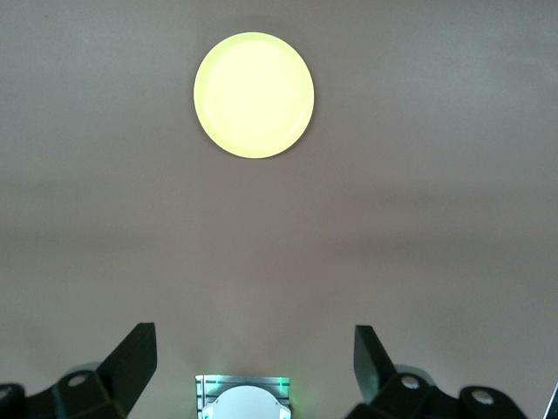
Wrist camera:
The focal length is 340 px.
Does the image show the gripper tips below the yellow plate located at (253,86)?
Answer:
yes
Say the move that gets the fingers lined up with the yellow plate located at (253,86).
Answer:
29 millimeters left, 211 millimeters up
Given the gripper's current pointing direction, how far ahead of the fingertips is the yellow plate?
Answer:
393 millimeters
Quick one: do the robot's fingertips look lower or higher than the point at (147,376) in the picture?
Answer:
higher
